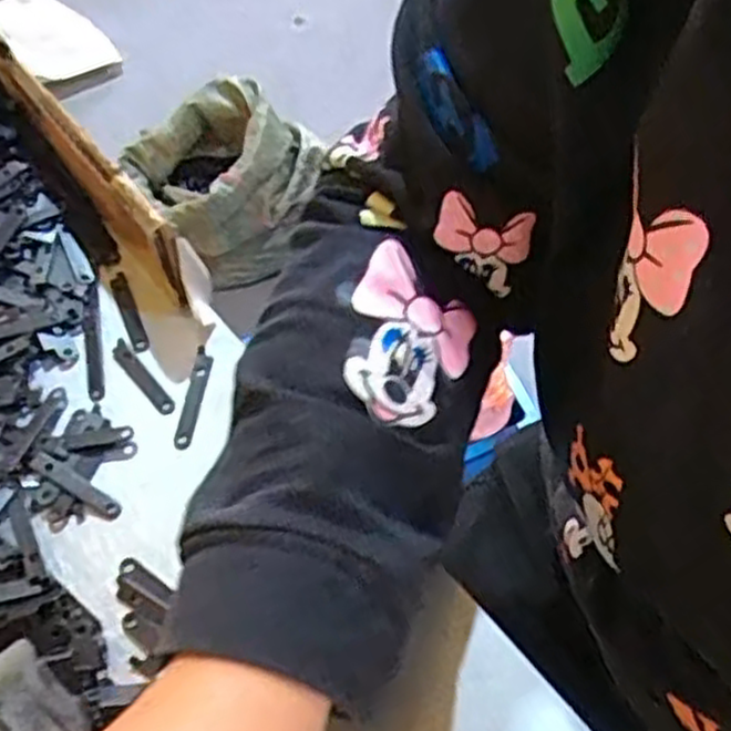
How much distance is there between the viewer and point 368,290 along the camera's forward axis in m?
0.32

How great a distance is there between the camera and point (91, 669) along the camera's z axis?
350 millimetres

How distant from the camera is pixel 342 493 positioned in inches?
11.46

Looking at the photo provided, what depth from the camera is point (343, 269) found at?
330mm

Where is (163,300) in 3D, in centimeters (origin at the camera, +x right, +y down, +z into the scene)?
(-10.6, -3.4, 46.2)

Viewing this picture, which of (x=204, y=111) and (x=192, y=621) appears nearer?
(x=192, y=621)

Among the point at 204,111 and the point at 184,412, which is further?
the point at 204,111

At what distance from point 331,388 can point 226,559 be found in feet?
0.23

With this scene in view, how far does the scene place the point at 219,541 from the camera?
0.943ft

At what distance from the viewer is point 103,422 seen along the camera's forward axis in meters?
0.42

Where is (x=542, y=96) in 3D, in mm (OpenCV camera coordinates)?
(55, -84, 274)

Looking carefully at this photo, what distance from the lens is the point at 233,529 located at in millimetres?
286

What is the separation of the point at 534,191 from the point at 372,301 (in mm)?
70

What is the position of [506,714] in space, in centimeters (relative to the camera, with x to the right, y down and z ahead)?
(5.3, 13.1, 32.3)

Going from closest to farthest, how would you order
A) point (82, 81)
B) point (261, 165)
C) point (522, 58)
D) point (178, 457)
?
point (522, 58)
point (178, 457)
point (261, 165)
point (82, 81)

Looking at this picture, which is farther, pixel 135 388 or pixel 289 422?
pixel 135 388

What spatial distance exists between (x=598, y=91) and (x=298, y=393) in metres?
0.14

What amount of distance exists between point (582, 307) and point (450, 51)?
101 millimetres

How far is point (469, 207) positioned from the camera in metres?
0.32

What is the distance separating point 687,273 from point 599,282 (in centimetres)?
5.7

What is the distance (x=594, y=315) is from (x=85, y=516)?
24.0cm

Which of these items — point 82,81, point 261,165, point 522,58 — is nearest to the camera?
point 522,58

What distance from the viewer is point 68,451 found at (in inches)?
16.13
